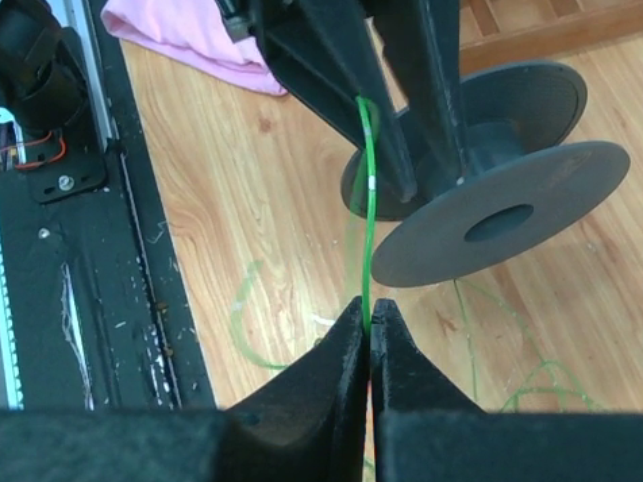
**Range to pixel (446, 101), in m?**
0.205 m.

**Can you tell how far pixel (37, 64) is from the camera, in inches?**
20.4 in.

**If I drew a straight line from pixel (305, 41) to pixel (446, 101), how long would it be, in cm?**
5.5 cm.

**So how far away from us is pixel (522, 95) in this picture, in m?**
0.376 m.

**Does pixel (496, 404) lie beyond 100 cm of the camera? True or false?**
False.

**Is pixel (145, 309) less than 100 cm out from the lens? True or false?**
True.

